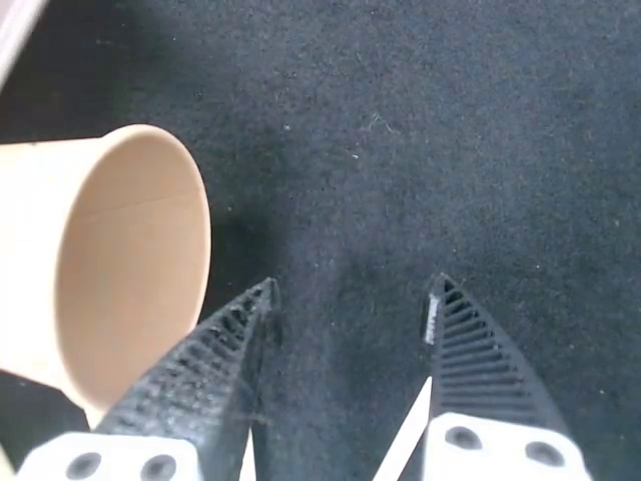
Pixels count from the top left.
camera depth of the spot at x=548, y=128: 15.7 cm.
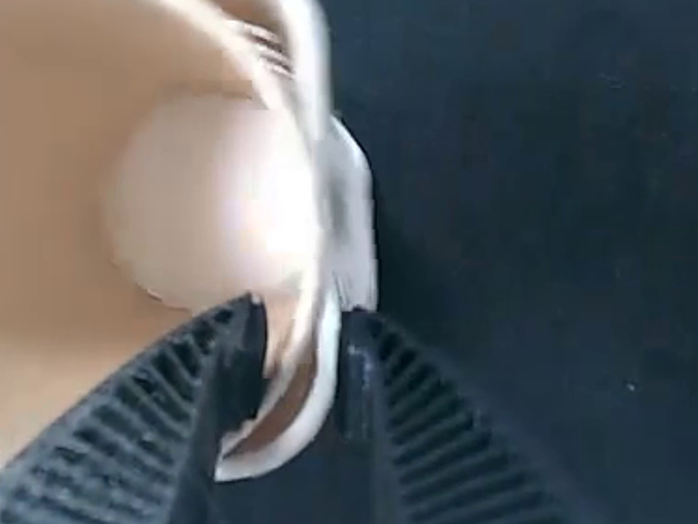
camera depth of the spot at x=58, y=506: 8.9 cm.
